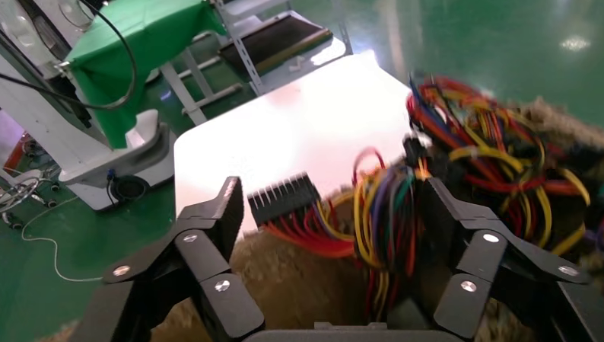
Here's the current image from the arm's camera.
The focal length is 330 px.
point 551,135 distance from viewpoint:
20.0 centimeters.
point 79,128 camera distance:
159.4 centimeters.
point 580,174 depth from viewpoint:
17.8 centimeters.
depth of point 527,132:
18.9 centimeters.
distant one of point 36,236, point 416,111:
Point 36,236.
